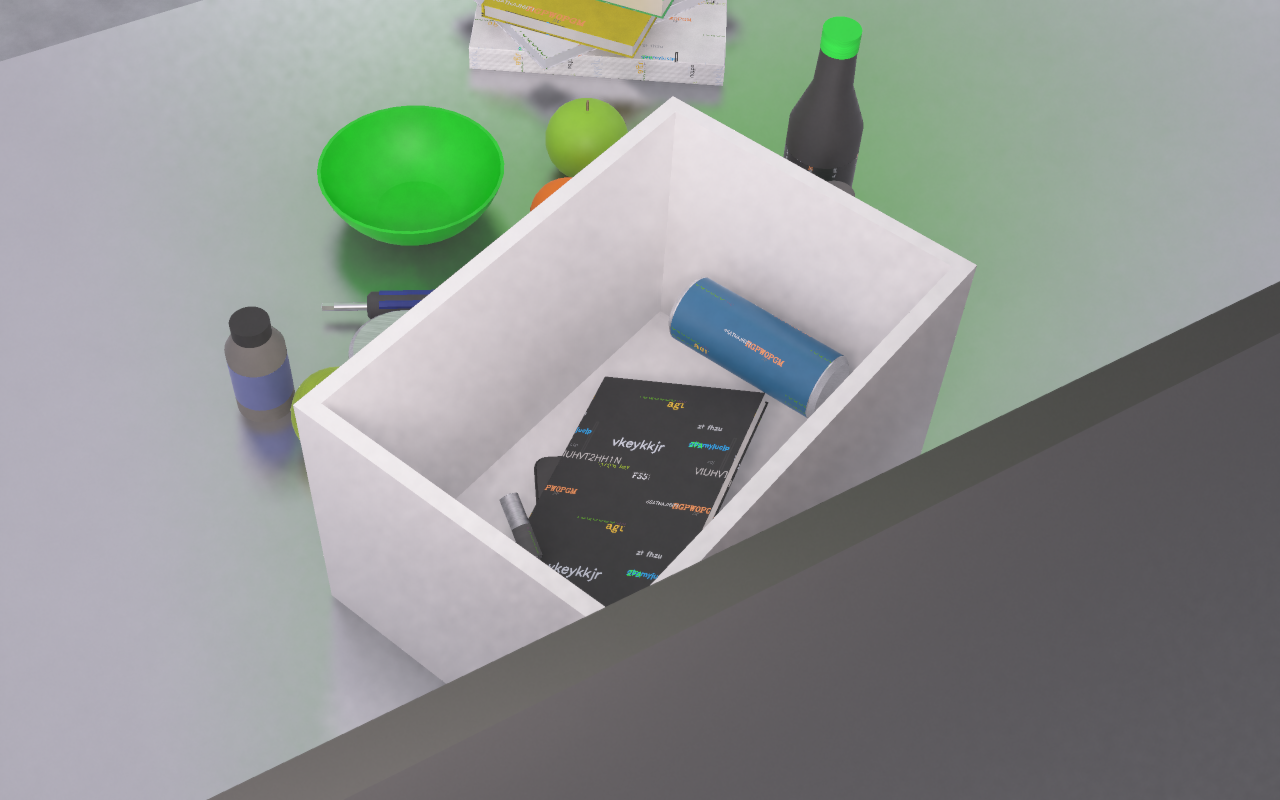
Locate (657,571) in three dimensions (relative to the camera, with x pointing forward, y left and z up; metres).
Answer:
(1.110, -0.012, -0.119)

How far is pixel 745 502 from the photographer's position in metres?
0.95

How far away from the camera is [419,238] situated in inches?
52.10

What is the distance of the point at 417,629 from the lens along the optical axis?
3.561ft

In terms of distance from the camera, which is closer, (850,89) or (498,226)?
(850,89)

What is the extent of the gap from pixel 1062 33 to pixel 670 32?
1.298ft

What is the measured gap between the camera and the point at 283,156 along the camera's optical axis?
4.715 ft

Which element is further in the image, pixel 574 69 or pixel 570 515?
pixel 574 69

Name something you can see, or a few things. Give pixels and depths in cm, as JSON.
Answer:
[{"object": "bottle", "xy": [258, 366], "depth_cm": 120.0}, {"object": "battery", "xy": [520, 524], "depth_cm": 114.6}]

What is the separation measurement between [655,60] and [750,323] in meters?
0.42

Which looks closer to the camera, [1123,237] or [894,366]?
[894,366]

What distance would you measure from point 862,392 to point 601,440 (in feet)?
0.86

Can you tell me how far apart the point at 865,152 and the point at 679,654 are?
1007mm

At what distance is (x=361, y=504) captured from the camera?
3.320ft

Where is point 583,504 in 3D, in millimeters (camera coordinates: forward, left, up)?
(1175, 41, -76)

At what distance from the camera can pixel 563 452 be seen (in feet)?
4.07

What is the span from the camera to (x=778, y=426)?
126.5 cm

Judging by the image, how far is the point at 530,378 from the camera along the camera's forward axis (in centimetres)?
120.4
